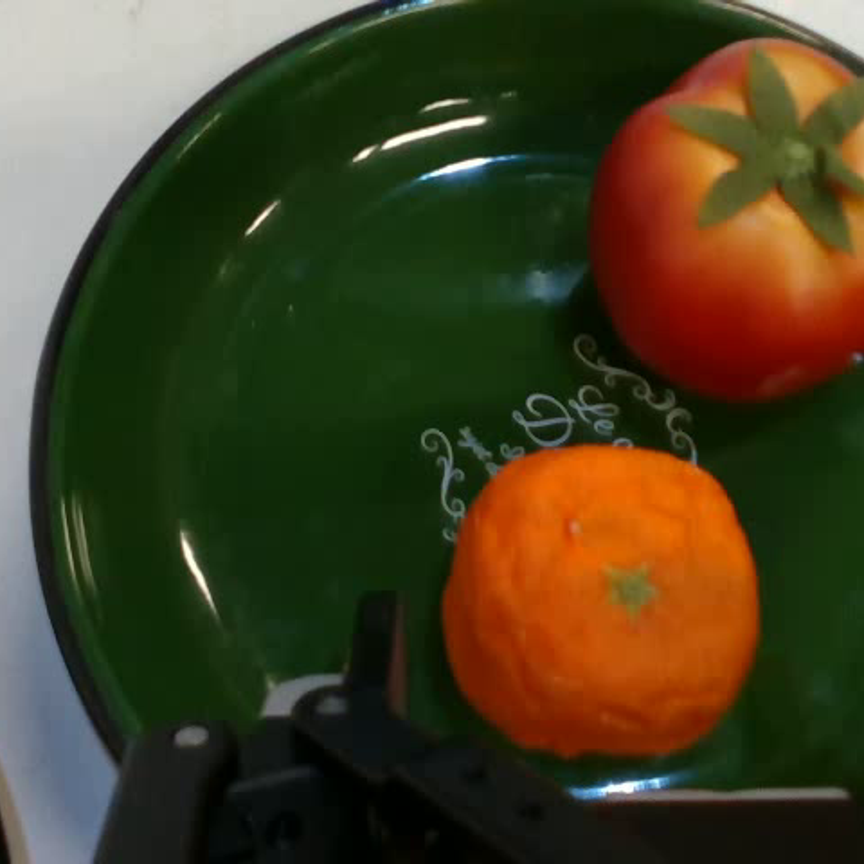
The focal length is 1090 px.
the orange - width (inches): 2.4
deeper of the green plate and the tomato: green plate
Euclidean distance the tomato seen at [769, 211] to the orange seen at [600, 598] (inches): 3.2
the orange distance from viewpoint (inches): 7.7
